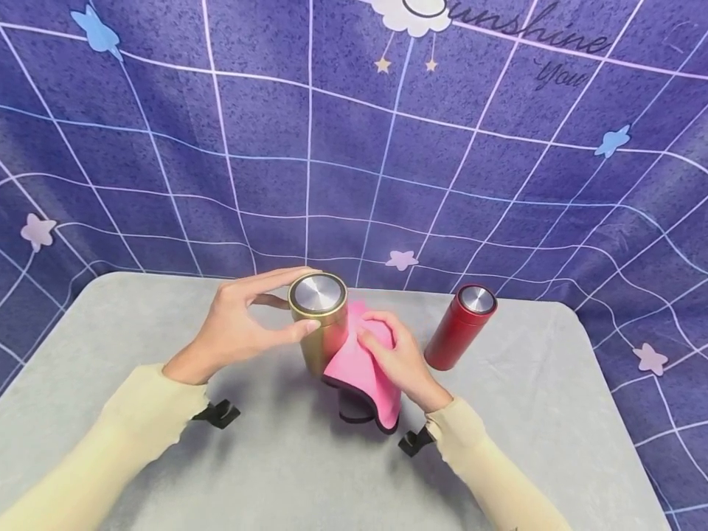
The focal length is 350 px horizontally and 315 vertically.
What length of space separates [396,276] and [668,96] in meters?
0.523

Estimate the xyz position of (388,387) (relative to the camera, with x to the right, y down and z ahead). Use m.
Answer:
(0.049, 0.191, 0.494)

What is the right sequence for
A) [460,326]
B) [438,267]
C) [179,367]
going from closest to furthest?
[179,367] → [460,326] → [438,267]

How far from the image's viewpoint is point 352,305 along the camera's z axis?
54.0 cm

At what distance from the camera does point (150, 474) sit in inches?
20.85

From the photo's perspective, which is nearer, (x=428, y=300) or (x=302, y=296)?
(x=302, y=296)

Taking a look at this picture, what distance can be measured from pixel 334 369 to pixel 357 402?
60 millimetres

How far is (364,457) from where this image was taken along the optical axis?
21.03 inches

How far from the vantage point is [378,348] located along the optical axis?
1.492 ft

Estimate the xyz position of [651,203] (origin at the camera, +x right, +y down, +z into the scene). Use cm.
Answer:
(49.7, -11.5, 52.0)

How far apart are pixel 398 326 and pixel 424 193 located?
0.224 meters

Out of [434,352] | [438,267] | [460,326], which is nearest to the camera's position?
[460,326]

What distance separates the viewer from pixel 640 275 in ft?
1.780

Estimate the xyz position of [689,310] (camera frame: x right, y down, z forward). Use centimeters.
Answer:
(53.6, 8.0, 48.9)

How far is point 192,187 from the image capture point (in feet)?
1.907

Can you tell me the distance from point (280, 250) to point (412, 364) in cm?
34.2

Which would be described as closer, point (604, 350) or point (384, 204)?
point (384, 204)

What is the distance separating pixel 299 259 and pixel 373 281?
0.166 meters

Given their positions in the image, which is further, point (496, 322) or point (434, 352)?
point (496, 322)

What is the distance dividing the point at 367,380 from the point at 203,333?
204 mm

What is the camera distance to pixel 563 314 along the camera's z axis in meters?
0.728

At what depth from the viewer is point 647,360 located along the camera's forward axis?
21.95 inches

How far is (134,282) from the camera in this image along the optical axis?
2.441 feet
